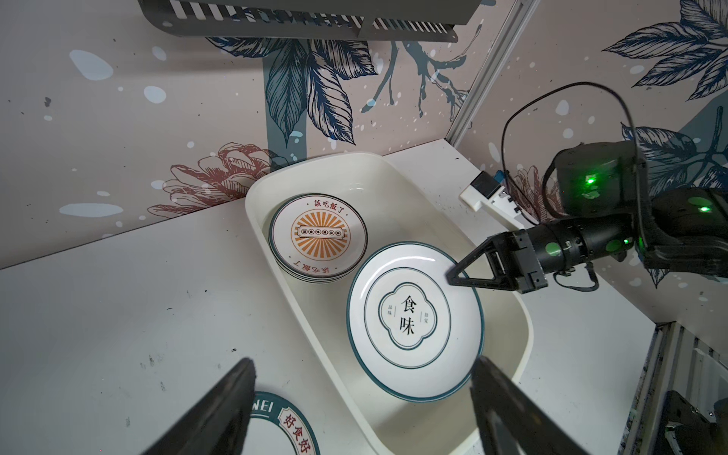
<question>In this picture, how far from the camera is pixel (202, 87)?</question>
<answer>around 37.7cm</answer>
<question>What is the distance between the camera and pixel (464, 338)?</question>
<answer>around 33.5cm</answer>
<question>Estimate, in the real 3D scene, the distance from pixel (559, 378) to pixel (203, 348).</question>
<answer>around 58.8cm</answer>
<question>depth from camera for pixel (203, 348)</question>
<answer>around 35.7cm</answer>
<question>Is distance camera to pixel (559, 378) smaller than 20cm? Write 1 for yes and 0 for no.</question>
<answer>0</answer>
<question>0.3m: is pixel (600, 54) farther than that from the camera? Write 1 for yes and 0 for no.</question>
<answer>1</answer>
